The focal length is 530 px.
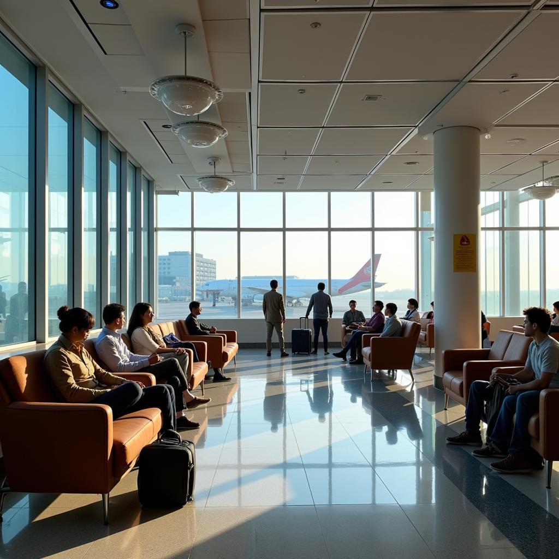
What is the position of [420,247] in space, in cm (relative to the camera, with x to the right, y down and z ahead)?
(382, -88, 1431)

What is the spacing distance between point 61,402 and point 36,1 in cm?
337

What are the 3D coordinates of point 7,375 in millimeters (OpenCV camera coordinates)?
(-1685, 593, 3273)

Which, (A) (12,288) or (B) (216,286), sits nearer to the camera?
(A) (12,288)

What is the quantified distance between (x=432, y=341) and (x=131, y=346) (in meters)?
7.18

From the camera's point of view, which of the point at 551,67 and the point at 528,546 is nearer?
the point at 528,546

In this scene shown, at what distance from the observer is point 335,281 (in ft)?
46.4

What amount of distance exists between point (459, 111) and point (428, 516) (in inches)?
207

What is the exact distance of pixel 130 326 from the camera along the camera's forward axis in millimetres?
6195

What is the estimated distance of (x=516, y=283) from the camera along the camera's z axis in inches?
572

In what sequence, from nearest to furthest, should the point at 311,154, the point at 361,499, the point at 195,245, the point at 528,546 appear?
the point at 528,546
the point at 361,499
the point at 311,154
the point at 195,245

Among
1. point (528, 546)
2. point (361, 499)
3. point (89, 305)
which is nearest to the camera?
point (528, 546)

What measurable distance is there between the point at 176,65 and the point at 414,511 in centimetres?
453

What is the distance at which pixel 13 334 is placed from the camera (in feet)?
17.1

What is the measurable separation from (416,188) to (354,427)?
328 inches

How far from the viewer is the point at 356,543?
9.61 ft

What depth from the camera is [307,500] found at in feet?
11.6

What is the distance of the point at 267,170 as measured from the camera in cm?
1052

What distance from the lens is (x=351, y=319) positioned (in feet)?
39.0

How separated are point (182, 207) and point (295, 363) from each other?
5606mm

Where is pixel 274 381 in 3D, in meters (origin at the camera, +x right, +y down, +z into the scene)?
(-0.07, 1.60, 8.27)

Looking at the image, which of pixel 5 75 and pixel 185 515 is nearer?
pixel 185 515

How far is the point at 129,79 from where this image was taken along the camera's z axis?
5.75 m
